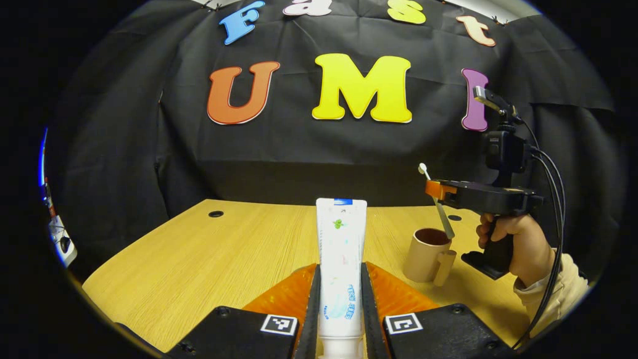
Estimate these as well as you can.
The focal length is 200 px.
Camera distance of pixel (324, 81)? Report lengths in mm.

The camera is 606 mm from pixel (324, 81).

Please report the distance between the lens and the cup seen at (426, 255). Report lengths in mm.

The cup seen at (426, 255) sits about 271 mm away.

Tell me how far into the scene pixel (434, 147) sits, measured from the camera. Report lengths in mm.

Roughly 639 mm from the viewpoint.

how far the toothpaste seen at (340, 268) from the cup seen at (426, 255)
Report lengths in mm.

~237 mm

Which of pixel (398, 267) and the toothpaste seen at (340, 268) is the camera farther from?

Pixel (398, 267) lies farther out.

If I'm looking through this camera, how far away is pixel (423, 89)? Report lengths in mm.

Looks like 581 mm.

Depth estimate for pixel (183, 108), please. Report lengths in mm.

About 563 mm.

